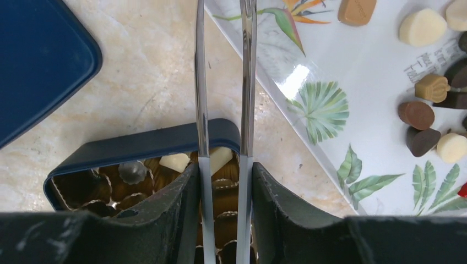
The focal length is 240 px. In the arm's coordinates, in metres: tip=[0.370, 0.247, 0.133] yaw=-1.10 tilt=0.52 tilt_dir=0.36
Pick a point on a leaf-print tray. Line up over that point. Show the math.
Leaf-print tray: pixel (339, 71)
Going straight down, the gripper lands at: (222, 118)
Error right in the picture ≈ 0.117 m
Error up in the picture ≈ 0.048 m
Picture right, in the arm's axes = (cos(yaw), sin(yaw)) = (cos(-1.10), sin(-1.10)) = (0.454, -0.891)
Picture up, in the arm's axes = (-sin(yaw), cos(yaw)) = (0.891, 0.454)
Move = error right * picture right + error up * picture up = 0.117 * (0.454, -0.891) + 0.048 * (0.891, 0.454) = (0.096, -0.082) m
New position = tip + move = (0.370, 0.247) + (0.096, -0.082) = (0.466, 0.165) m
Distance to move = sqrt(0.096^2 + (-0.082)^2) = 0.126 m
Lined up before moving (within 0.02 m)? 0.126 >= 0.02, so no
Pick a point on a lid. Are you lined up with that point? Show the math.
Lid: pixel (50, 55)
Going straight down, the gripper lands at: (222, 118)
Error right in the picture ≈ -0.155 m
Error up in the picture ≈ 0.062 m
Picture right, in the arm's axes = (cos(yaw), sin(yaw)) = (cos(-1.10), sin(-1.10)) = (0.454, -0.891)
Picture up, in the arm's axes = (-sin(yaw), cos(yaw)) = (0.891, 0.454)
Move = error right * picture right + error up * picture up = -0.155 * (0.454, -0.891) + 0.062 * (0.891, 0.454) = (-0.015, 0.166) m
New position = tip + move = (0.370, 0.247) + (-0.015, 0.166) = (0.355, 0.413) m
Distance to move = sqrt((-0.015)^2 + 0.166^2) = 0.167 m
Lined up (within 0.02 m)? 0.167 >= 0.02, so no
